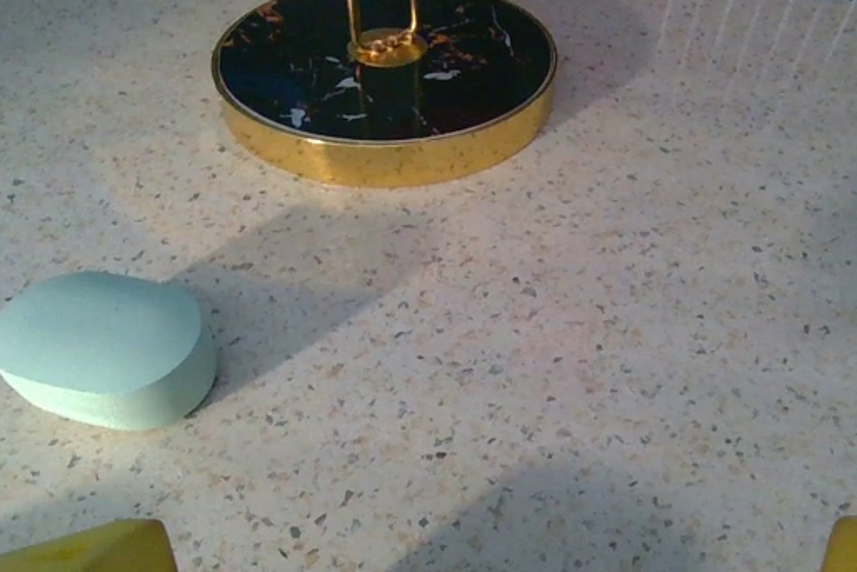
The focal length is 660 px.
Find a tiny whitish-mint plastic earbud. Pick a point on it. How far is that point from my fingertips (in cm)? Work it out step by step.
Where the fingertips would meet: at (497, 554), depth ≈ 9.3 cm
Tiny whitish-mint plastic earbud: at (102, 347), depth ≈ 17.4 cm
Forward = object depth − fingertip depth = 17.4 − 9.3 = 8.1 cm
Right of the fingertips ≈ -10.5 cm
Down from the fingertips ≈ -2.5 cm
Total distance = √(forward² + right² + down²) = √(8.1² + (-10.5)² + (-2.5)²) = 13.5 cm
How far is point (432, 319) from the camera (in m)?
0.217
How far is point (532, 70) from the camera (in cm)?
28.6
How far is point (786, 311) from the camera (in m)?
0.225
